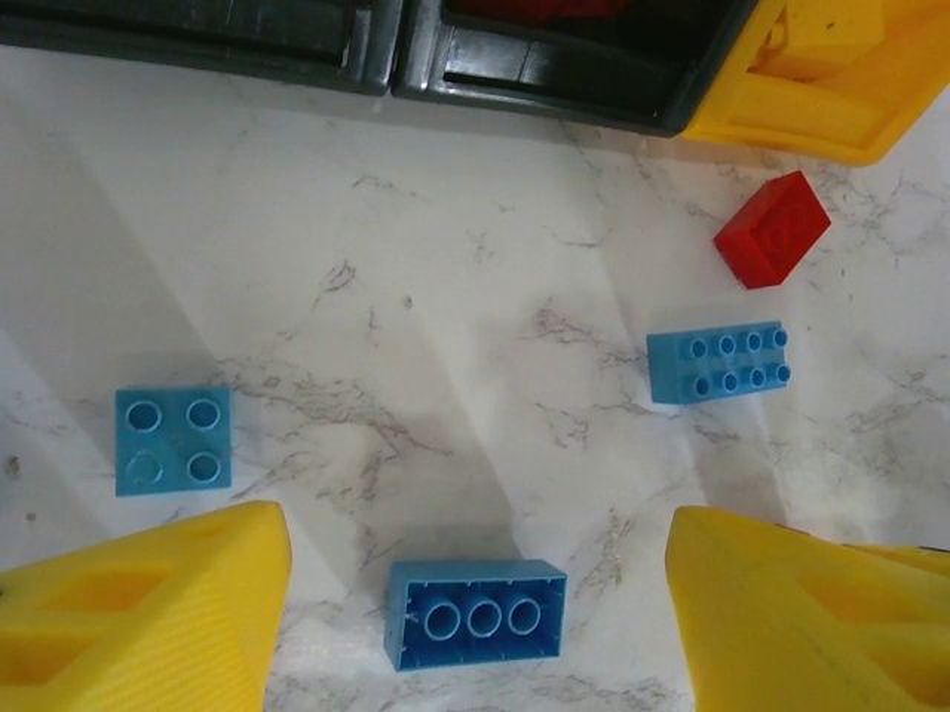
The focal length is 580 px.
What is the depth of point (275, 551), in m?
0.090
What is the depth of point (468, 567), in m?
0.217
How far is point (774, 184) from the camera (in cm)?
27.4
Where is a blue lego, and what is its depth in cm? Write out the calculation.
Position in the image: (453, 611)
Endpoints: (387, 615), (562, 613)
Apparent size = √((562 - 387)² + (615 - 613)²) = 175 px
Physical size ≈ 6.5 cm
Distance = focal length × physical size / apparent size = 580 × 6.5 / 175 = 21.5 cm
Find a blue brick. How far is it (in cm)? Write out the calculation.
Position in the image: (172, 430)
Endpoints: (173, 389), (173, 491)
Apparent size = 491 - 389 = 102 px
Physical size ≈ 3.1 cm
Distance = focal length × physical size / apparent size = 580 × 3.1 / 102 = 17.6 cm
